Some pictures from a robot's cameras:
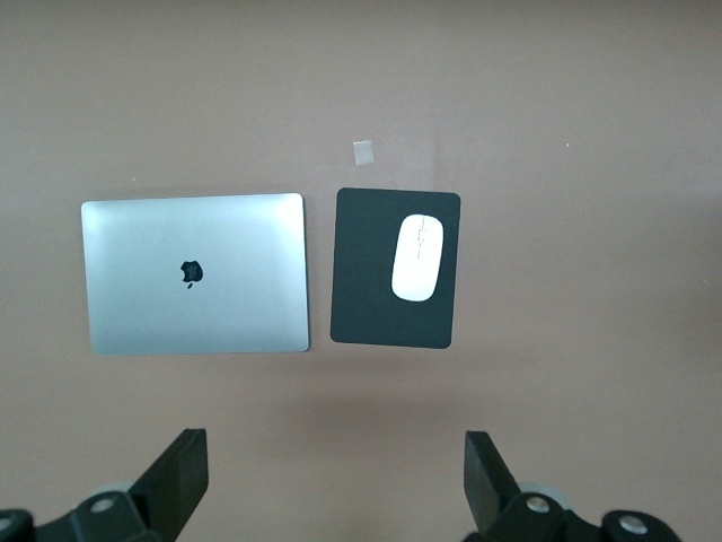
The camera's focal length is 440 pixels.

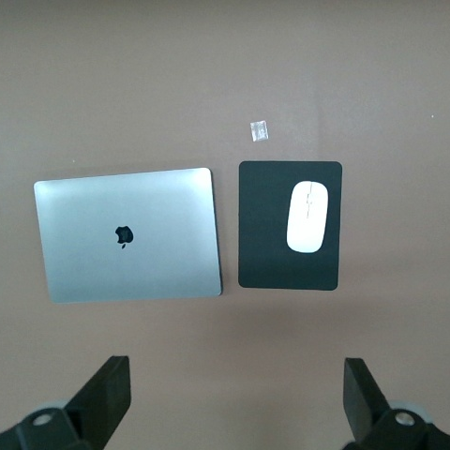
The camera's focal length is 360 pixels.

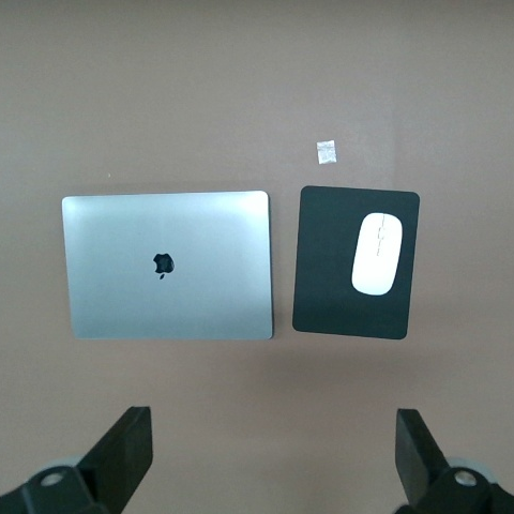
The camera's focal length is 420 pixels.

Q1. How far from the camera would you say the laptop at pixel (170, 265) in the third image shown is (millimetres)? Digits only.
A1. 599

